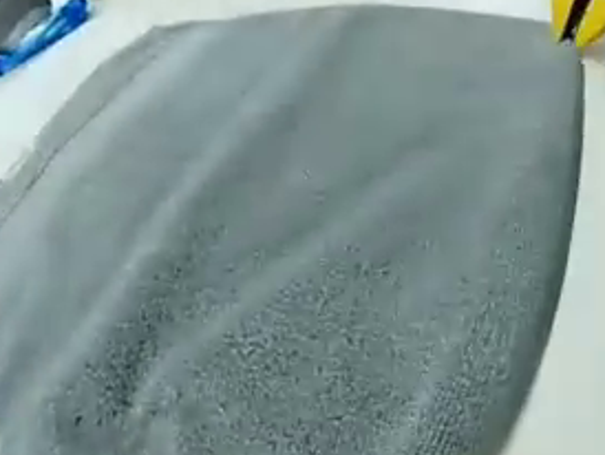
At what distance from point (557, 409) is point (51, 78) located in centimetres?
52.6

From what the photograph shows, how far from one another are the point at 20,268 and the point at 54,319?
2.42 inches

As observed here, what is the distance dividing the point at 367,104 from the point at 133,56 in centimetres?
25.9

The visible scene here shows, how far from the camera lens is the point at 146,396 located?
148 millimetres

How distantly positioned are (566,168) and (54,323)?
23.2 cm

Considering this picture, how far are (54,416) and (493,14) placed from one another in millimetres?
345

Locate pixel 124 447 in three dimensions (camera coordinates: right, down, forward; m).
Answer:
(-0.063, 0.069, 0.137)

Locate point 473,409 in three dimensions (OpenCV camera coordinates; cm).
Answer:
(4.8, 5.1, 11.9)

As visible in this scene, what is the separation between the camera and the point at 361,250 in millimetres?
167

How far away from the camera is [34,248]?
0.764 feet

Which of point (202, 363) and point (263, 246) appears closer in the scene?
point (202, 363)

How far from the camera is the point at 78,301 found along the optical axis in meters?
0.189

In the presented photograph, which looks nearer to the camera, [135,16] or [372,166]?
[372,166]

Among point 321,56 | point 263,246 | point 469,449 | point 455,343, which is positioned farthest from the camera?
point 321,56

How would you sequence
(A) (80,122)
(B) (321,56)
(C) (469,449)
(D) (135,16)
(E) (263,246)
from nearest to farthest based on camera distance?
(C) (469,449)
(E) (263,246)
(B) (321,56)
(A) (80,122)
(D) (135,16)

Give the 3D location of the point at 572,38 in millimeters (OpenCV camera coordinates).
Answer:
(158, -127, 241)

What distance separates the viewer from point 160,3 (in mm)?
498

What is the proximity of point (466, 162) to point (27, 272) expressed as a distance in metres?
0.223

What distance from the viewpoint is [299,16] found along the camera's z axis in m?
0.339

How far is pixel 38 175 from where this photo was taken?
29.2 cm

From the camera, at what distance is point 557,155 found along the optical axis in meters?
0.181

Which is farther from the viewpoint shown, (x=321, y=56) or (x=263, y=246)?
(x=321, y=56)

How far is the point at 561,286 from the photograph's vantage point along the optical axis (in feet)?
0.470
